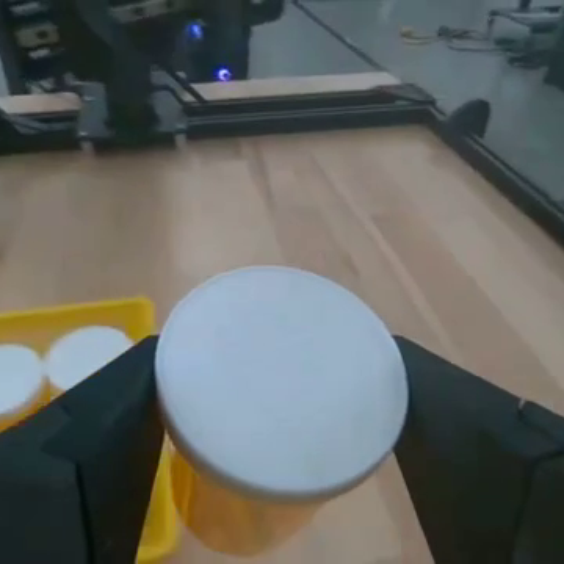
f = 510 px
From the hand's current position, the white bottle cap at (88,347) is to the left.
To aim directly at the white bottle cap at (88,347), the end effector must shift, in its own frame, down.
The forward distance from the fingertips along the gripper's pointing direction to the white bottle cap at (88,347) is 13.6 cm.
